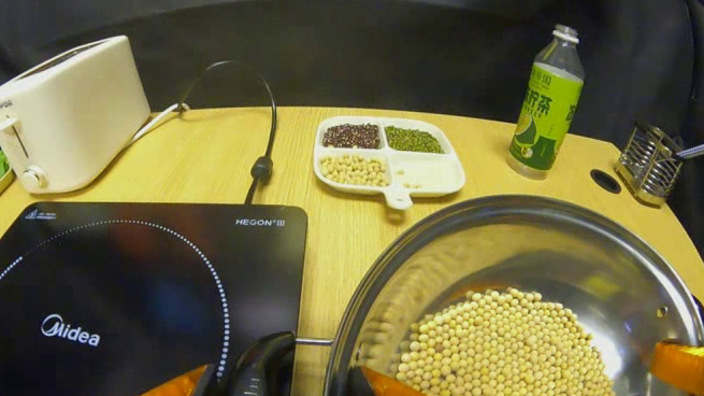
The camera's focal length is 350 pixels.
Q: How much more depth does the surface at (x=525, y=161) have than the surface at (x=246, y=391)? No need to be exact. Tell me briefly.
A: Close to 28 cm.
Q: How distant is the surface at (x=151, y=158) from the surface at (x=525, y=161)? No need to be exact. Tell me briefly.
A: Around 47 cm, point to point.
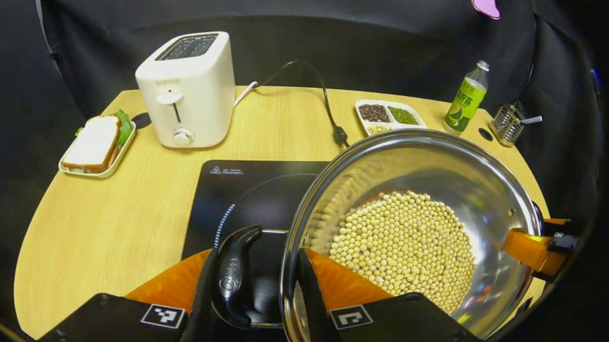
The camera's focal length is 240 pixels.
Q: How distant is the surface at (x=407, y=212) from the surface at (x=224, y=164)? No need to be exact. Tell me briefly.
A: Around 23 cm, point to point.
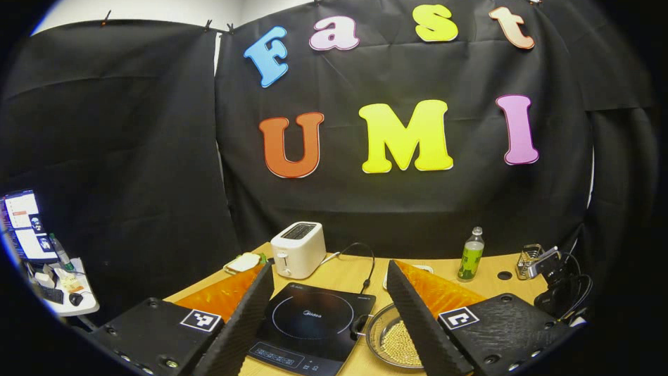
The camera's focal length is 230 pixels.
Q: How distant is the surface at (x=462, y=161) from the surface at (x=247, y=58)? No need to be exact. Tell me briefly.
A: Around 122 cm, point to point.
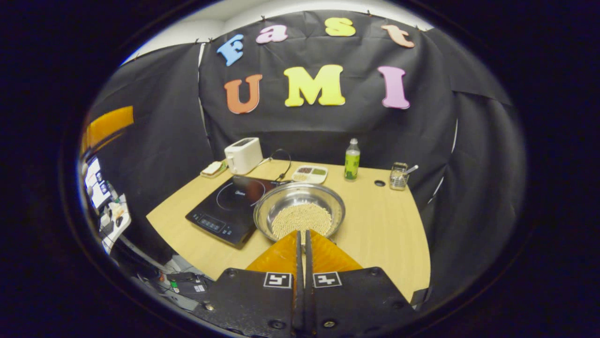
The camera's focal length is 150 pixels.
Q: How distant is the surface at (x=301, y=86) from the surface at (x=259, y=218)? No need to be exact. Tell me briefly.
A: Around 83 cm, point to point.
